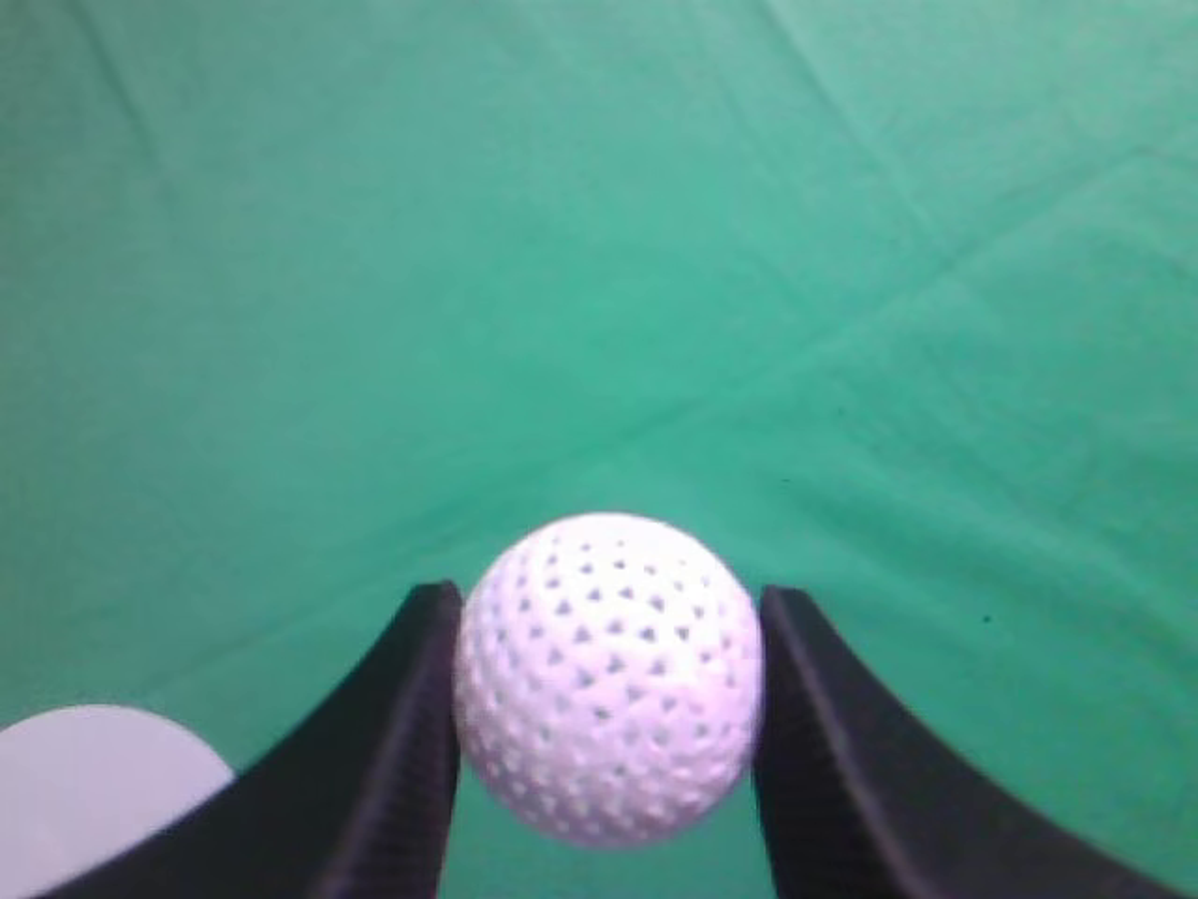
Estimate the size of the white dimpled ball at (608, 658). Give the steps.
Real span ~ 3.7 cm
Endpoints: (608, 514), (608, 847)
Apparent span = 847 - 514 = 333 px
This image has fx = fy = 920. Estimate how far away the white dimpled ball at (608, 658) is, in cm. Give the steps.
Distance = focal length * real span / apparent span = 920 * 3.7 / 333 = 10.2 cm
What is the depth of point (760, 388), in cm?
31.4
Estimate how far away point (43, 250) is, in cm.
34.9
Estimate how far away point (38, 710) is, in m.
0.33
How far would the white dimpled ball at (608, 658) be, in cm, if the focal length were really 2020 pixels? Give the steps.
Distance = focal length * real span / apparent span = 2020 * 3.7 / 333 = 22.4 cm
